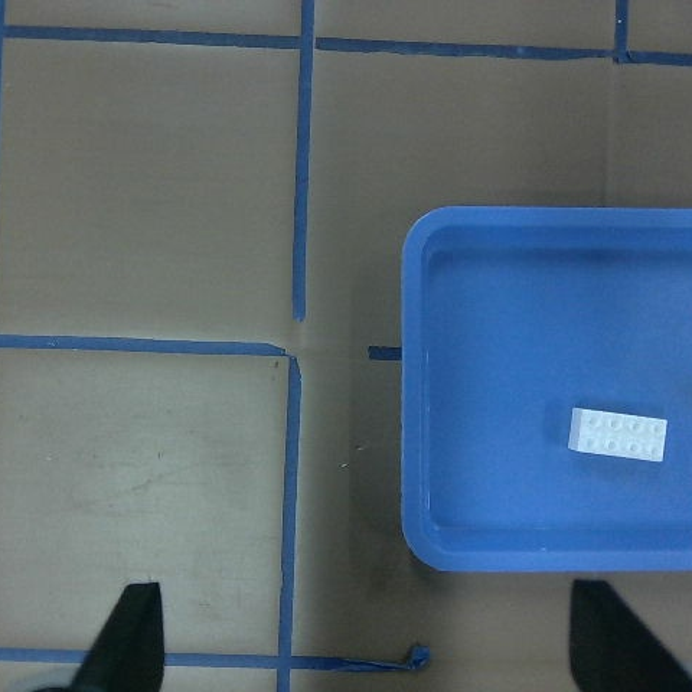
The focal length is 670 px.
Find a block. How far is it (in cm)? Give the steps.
Position in the image: (607, 433)
Opposite edges: (571, 429), (664, 440)
Apparent size = sqrt((664 - 571)^2 + (440 - 429)^2) = 94 px
Real size: about 6.9 cm
Distance = focal length * real size / apparent size = 670 * 6.9 / 94 = 49.2 cm
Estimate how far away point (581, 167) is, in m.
0.529
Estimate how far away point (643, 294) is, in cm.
51.9
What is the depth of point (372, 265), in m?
0.527
